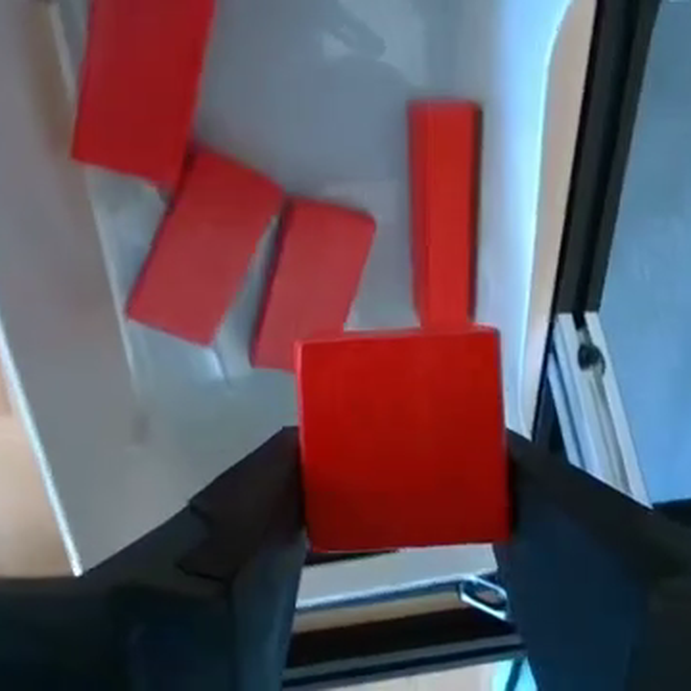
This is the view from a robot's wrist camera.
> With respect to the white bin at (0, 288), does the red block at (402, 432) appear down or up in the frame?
down
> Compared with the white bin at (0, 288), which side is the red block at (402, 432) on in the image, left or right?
right
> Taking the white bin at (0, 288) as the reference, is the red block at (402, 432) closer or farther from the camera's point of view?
closer
